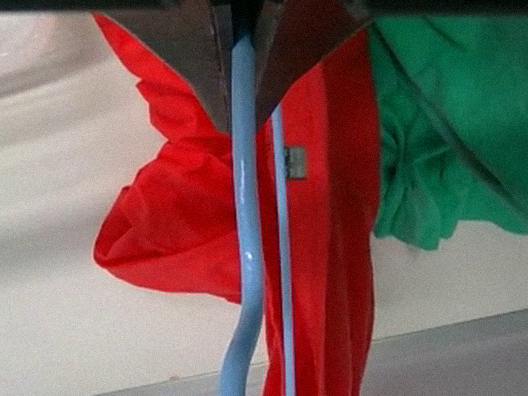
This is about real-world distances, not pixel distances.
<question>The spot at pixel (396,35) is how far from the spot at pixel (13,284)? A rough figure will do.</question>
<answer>408 millimeters</answer>
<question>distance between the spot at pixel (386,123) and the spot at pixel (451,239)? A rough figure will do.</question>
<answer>137 millimeters</answer>
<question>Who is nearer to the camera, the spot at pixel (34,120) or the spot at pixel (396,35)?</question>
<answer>The spot at pixel (396,35)</answer>
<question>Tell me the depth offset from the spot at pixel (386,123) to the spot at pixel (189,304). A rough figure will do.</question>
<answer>95 millimeters</answer>
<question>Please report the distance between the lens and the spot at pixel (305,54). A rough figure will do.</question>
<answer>95 millimeters</answer>
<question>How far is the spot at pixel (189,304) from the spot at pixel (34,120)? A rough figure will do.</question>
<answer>217 millimeters</answer>
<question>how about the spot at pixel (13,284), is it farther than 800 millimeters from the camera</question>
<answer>No</answer>
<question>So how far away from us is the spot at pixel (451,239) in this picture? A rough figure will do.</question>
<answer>538 millimeters</answer>
